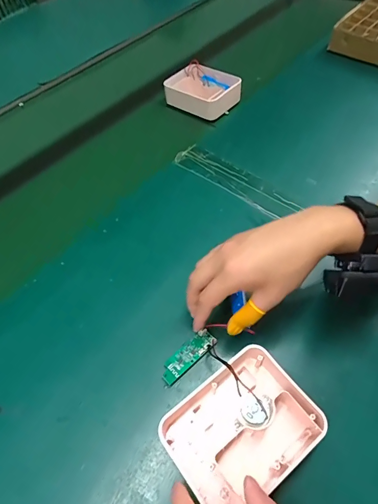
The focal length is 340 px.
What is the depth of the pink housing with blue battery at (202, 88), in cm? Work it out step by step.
Edges: (167, 78), (237, 104)
Physical size ≈ 14.3 cm
Apparent size = √((237 − 167)² + (104 − 78)²) = 75 px
Distance = focal length × physical size ÷ apparent size = 340 × 14.3 ÷ 75 = 64.8 cm
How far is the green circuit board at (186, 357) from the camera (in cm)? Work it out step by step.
Edges: (162, 379), (211, 334)
Physical size ≈ 7.2 cm
Apparent size = √((211 − 162)² + (379 − 334)²) = 67 px
Distance = focal length × physical size ÷ apparent size = 340 × 7.2 ÷ 67 = 36.5 cm
